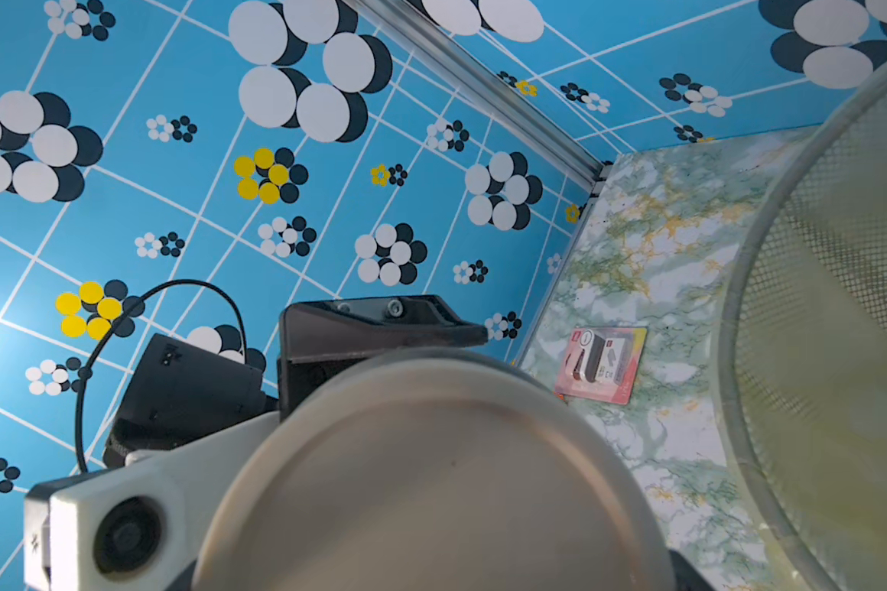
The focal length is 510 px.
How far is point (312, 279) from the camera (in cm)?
80.1
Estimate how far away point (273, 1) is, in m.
0.728
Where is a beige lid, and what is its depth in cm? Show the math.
Location: (435, 561)
Edge pixels: (200, 557), (668, 557)
Size in pixels = 668 - 200 = 468 px
Real size ≈ 7.3 cm
Depth = focal length · real size / size in pixels = 510 · 7.3 / 468 = 8.0 cm
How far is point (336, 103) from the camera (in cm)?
77.6
